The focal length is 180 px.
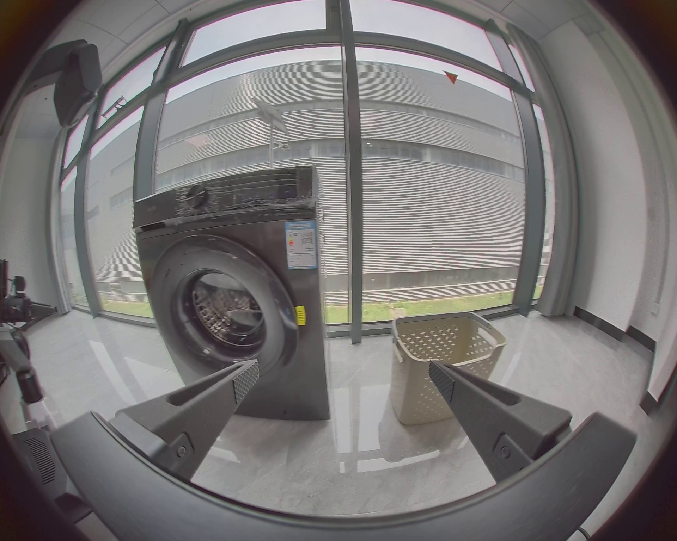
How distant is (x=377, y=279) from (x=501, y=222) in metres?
1.011

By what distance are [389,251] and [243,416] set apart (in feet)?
3.518

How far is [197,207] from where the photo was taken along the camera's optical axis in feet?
1.181

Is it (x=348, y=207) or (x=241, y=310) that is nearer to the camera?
(x=241, y=310)

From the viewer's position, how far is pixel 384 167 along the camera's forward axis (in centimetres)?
90.1

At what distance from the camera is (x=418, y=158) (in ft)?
2.914

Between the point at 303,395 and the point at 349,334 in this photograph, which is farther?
the point at 349,334

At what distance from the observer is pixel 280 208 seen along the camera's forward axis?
37.4 centimetres

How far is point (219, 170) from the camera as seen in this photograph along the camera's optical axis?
0.912 meters

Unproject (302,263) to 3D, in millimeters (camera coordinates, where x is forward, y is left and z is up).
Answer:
(413, 83, 15)

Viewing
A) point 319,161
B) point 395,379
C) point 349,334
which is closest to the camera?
point 395,379

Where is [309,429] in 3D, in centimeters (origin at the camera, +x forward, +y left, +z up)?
(52.8, 10.6, -58.0)

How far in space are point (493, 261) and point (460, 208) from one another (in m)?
0.506

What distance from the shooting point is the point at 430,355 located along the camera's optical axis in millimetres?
691

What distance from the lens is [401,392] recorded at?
1.689ft

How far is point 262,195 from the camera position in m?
0.366

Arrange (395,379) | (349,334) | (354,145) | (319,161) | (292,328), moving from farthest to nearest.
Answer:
(349,334) → (319,161) → (354,145) → (395,379) → (292,328)

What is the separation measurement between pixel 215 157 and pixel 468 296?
1953 millimetres

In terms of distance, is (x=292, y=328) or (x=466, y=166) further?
(x=466, y=166)

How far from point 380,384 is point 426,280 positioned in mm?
697

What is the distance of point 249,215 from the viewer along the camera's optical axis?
1.232 feet

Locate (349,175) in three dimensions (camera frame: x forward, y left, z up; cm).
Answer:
(83.1, -5.4, 46.1)

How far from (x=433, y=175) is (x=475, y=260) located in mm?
644
